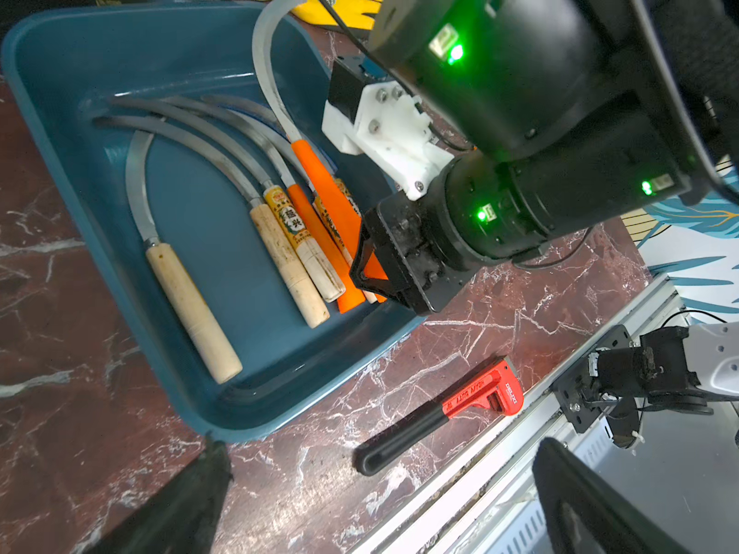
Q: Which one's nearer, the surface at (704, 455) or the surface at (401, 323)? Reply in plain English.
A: For the surface at (704, 455) versus the surface at (401, 323), closer to the camera is the surface at (401, 323).
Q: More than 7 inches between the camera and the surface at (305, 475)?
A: Yep
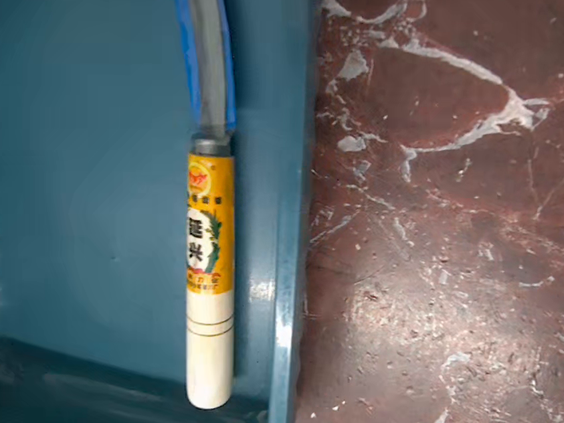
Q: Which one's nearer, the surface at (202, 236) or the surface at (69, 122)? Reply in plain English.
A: For the surface at (202, 236) versus the surface at (69, 122), closer to the camera is the surface at (202, 236).
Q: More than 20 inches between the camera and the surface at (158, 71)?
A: Nope
